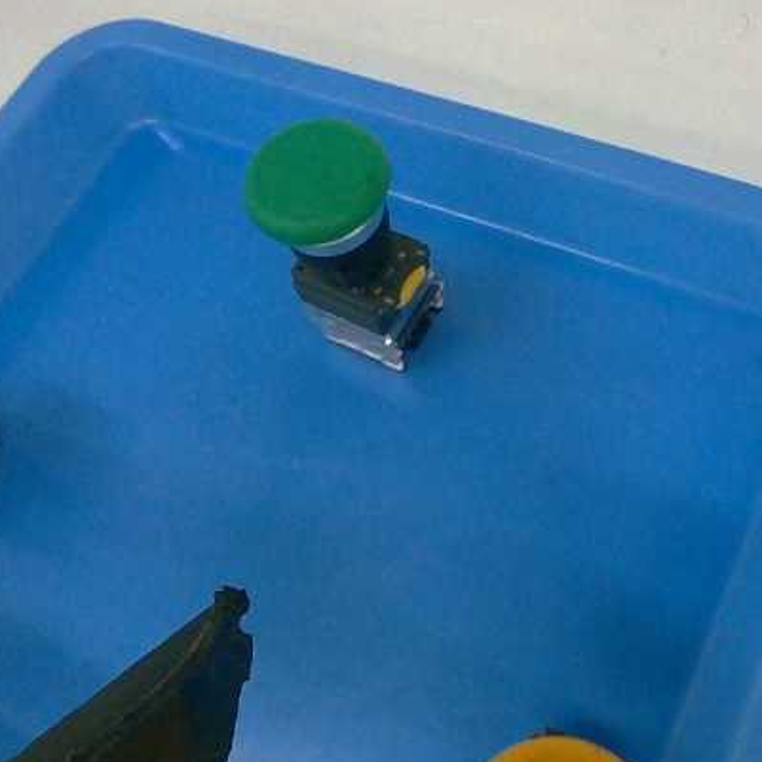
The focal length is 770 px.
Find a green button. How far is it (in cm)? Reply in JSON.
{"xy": [318, 177], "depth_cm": 19.5}
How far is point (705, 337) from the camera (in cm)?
24.9
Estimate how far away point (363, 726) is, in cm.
21.9
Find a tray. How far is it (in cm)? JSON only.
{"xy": [584, 523], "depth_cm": 23.3}
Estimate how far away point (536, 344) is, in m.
0.26
